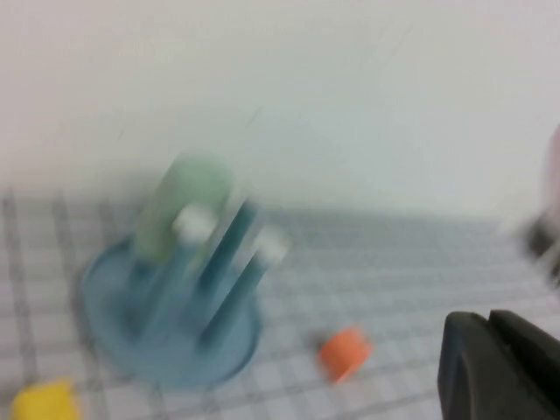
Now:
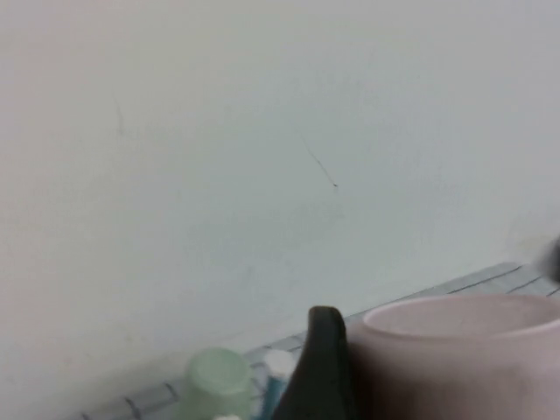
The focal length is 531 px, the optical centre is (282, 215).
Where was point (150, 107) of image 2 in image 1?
out of view
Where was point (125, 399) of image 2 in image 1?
[125, 211]
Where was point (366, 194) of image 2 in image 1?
[404, 85]
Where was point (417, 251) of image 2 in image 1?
[433, 165]
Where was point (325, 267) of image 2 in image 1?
[342, 148]
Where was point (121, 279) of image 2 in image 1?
[151, 84]
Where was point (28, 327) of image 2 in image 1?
[55, 100]
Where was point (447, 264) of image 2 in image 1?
[456, 190]
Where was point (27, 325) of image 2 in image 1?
[55, 97]
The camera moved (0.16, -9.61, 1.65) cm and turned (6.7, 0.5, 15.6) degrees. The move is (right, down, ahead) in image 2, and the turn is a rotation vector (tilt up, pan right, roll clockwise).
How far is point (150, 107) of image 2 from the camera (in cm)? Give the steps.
Match in image 1: out of view, so can't triangulate
Estimated depth ≈ 47.9 cm
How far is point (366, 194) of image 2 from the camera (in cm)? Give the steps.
Match in image 1: (404, 85)
Lens distortion: small
Corrected for the turn = (404, 85) rotated by (-6.7, -0.5, -15.6) degrees = (366, 122)
Shift in y = 122 - 194 = -72 px
Pixels from centre = 122 - 215 = -93 px
Depth = (focal length * move down - pixels from centre * move ahead) / shift = (531 * (-9.61) - (-93) * 1.65) / (-72) = (-5102.91 - (-153.45)) / (-72) = -4949.46 / (-72) = 68.7 cm
